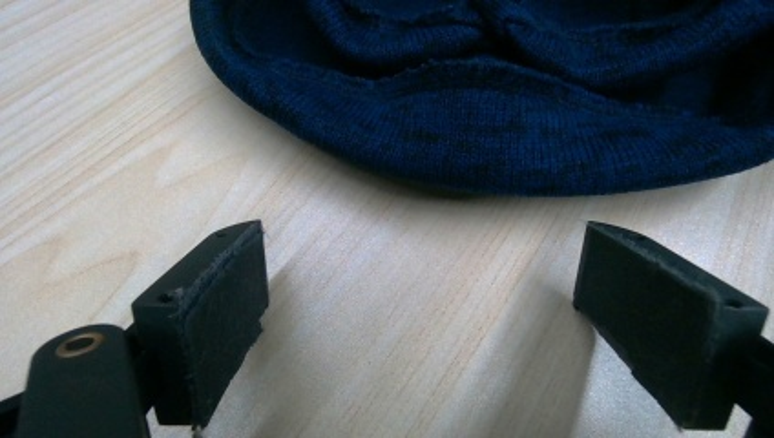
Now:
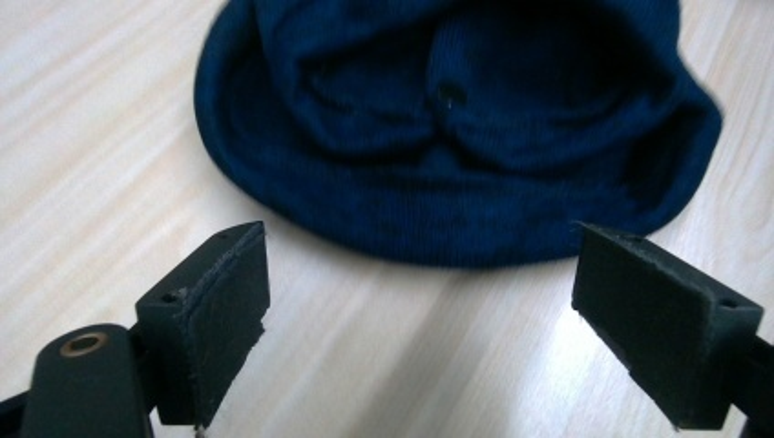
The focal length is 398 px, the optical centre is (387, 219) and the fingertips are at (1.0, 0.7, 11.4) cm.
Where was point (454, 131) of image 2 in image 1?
[507, 25]
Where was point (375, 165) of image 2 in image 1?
[405, 71]
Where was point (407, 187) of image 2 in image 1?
[448, 87]
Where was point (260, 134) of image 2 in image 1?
[267, 43]
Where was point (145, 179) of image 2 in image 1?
[126, 97]
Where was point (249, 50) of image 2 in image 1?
out of view
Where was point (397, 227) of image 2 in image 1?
[432, 137]
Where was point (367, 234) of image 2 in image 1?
[394, 146]
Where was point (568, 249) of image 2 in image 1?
[653, 176]
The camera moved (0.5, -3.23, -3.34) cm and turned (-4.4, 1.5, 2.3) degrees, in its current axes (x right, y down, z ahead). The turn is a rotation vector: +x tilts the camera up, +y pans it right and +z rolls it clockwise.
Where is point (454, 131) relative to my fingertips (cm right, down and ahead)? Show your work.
Match in image 1: (507, 25)
Lens distortion: small
With the camera's turn undone = (507, 25) rotated by (4.4, -1.5, -2.3) degrees = (492, -17)
Shift in y = -17 - 131 = -148 px
Pixels from centre = -17 - 219 = -236 px
Depth = (focal length · move down - pixels from centre · move ahead) / shift = (398 · (-3.23) - (-236) · (-3.34)) / (-148) = (-1285.54 - 788.24) / (-148) = -2073.78 / (-148) = 14.0 cm
Right of the camera = (x - centre x) · depth / focal length = (454 - 387) · 14.0 / 398 = 2.4 cm
Down from the camera = (y - centre y) · depth / focal length = (131 - 219) · 14.0 / 398 = -3.1 cm
From the fingertips = (right, down, depth) - fingertips = (2.4, -3.1, 14.0) - (1.0, 0.7, 11.4) = (1.4, -3.8, 2.6) cm
Is that point where the fingertips would close? no
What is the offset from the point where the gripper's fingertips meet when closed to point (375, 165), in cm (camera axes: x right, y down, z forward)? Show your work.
Match in image 1: (405, 71)
Lens distortion: small
With the camera's turn undone = (405, 71) rotated by (4.4, -1.5, -2.3) degrees = (388, 35)
Shift in y = 35 - 165 = -130 px
Pixels from centre = 35 - 219 = -184 px
Depth = (focal length · move down - pixels from centre · move ahead) / shift = (398 · (-3.23) - (-184) · (-3.34)) / (-130) = (-1285.54 - 614.56) / (-130) = -1900.1 / (-130) = 14.6 cm
Right of the camera = (x - centre x) · depth / focal length = (375 - 387) · 14.6 / 398 = -0.4 cm
Down from the camera = (y - centre y) · depth / focal length = (165 - 219) · 14.6 / 398 = -2.0 cm
From the fingertips = (right, down, depth) - fingertips = (-0.4, -2.0, 14.6) - (1.0, 0.7, 11.4) = (-1.4, -2.7, 3.2) cm
Is that point where the fingertips would close? no
